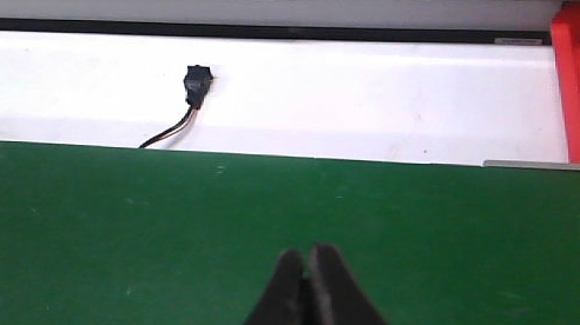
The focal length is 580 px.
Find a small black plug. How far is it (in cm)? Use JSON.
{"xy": [197, 81], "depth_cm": 50.5}
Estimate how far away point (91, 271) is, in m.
0.343
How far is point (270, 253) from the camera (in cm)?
33.7
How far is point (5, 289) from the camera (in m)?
0.343
